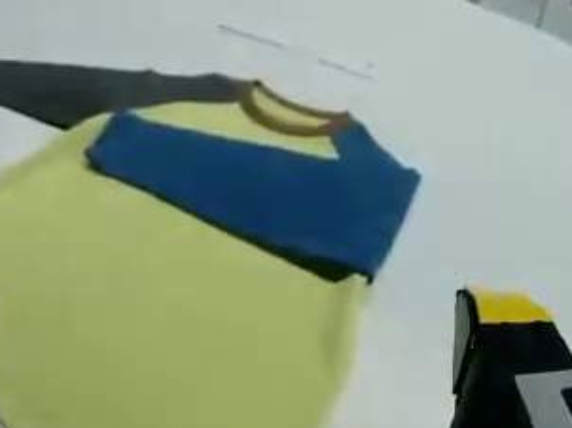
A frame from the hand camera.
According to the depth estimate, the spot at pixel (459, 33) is 28.2 inches from the camera.
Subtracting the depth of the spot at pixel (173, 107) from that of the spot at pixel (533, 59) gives 9.9 inches.
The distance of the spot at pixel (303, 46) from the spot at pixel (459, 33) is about 14.9 inches.
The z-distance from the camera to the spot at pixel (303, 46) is 22.8 inches.
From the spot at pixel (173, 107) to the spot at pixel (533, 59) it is 28.6 inches.
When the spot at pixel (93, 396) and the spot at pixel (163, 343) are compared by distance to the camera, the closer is the spot at pixel (93, 396).
